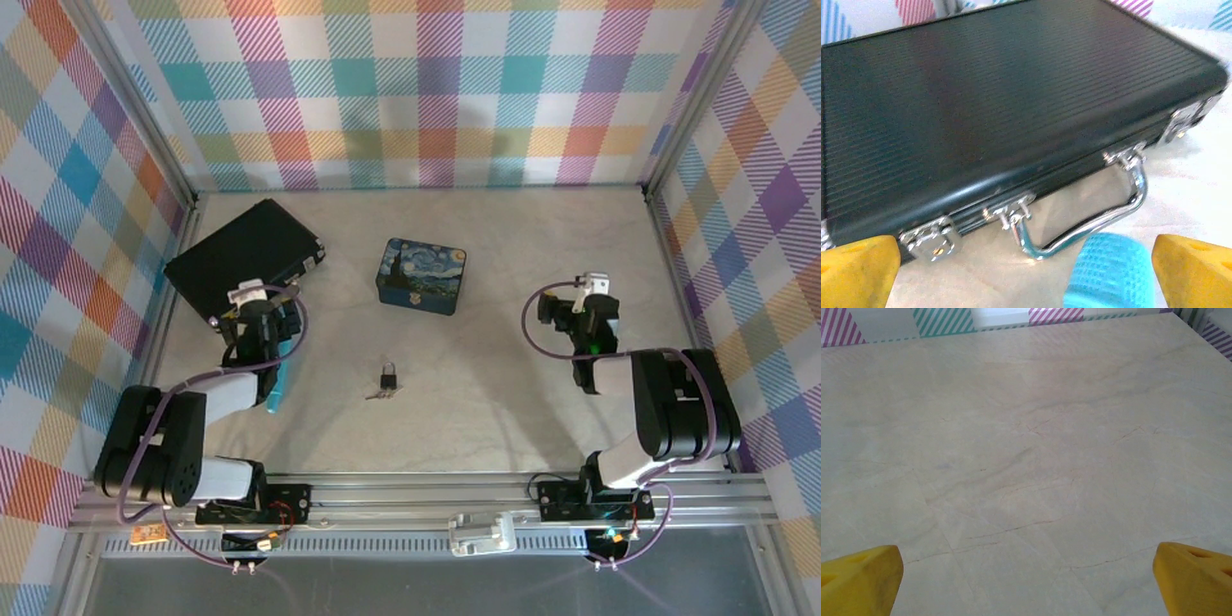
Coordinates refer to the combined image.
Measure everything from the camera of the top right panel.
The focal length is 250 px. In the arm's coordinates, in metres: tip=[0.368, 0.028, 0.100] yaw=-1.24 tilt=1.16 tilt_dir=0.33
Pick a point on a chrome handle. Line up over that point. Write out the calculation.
Chrome handle: at (1099, 222)
Going straight down, the gripper lands at: (1025, 297)
Offset right in the image ~ 0.052 m
Offset up in the image ~ 0.043 m
Image right, in the arm's axes = (cos(yaw), sin(yaw)) = (cos(-1.24), sin(-1.24)) = (0.325, -0.946)
Image up, in the arm's axes = (-sin(yaw), cos(yaw)) = (0.946, 0.325)
Move = offset right * image right + offset up * image up = 0.052 * (0.325, -0.946) + 0.043 * (0.946, 0.325) = (0.058, -0.035) m
Target = tip + move = (0.368, 0.028) + (0.058, -0.035) = (0.426, -0.007) m
Length of the move = sqrt(0.058**2 + (-0.035)**2) = 0.068 m
Lined up to begin with (within 0.02 m)? 0.068 >= 0.02, so no
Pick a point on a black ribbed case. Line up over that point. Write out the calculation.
Black ribbed case: at (995, 95)
Going straight down, the gripper lands at: (1025, 297)
Offset right in the image ~ -0.019 m
Offset up in the image ~ 0.110 m
Image right, in the arm's axes = (cos(yaw), sin(yaw)) = (cos(-1.24), sin(-1.24)) = (0.325, -0.946)
Image up, in the arm's axes = (-sin(yaw), cos(yaw)) = (0.946, 0.325)
Move = offset right * image right + offset up * image up = -0.019 * (0.325, -0.946) + 0.110 * (0.946, 0.325) = (0.098, 0.054) m
Target = tip + move = (0.368, 0.028) + (0.098, 0.054) = (0.466, 0.082) m
Length of the move = sqrt(0.098**2 + 0.054**2) = 0.112 m
Lined up to begin with (within 0.02 m)? 0.112 >= 0.02, so no
